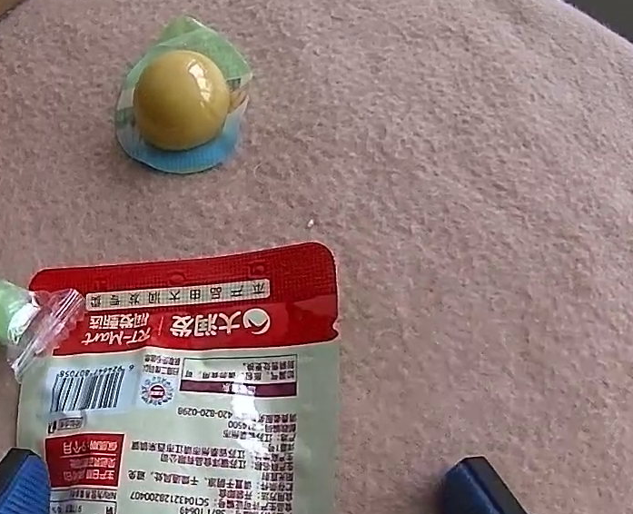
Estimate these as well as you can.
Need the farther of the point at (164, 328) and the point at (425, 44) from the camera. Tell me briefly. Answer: The point at (425, 44), I'd say.
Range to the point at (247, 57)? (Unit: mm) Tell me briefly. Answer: Looks like 158 mm.
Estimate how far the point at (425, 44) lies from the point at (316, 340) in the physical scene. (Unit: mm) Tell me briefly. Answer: Just about 99 mm.
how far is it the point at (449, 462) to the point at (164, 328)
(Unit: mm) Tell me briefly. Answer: Approximately 71 mm.
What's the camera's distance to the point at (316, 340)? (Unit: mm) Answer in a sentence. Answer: The point at (316, 340) sits about 122 mm away.
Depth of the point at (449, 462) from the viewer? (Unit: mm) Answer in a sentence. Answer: It's roughly 116 mm from the lens.
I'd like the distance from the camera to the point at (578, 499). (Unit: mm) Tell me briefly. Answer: 112 mm or so.
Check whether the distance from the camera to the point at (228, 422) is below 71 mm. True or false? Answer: false
